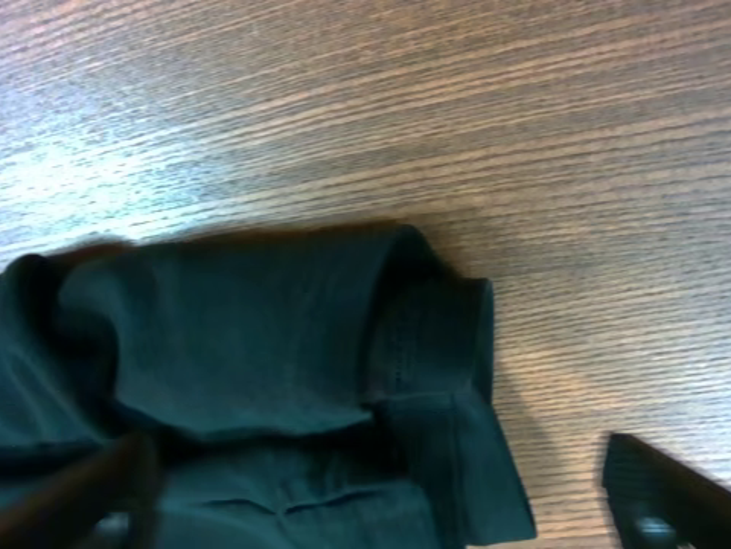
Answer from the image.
- end effector approach distance the garment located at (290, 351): 6 cm
- the garment left-right relation to gripper: left
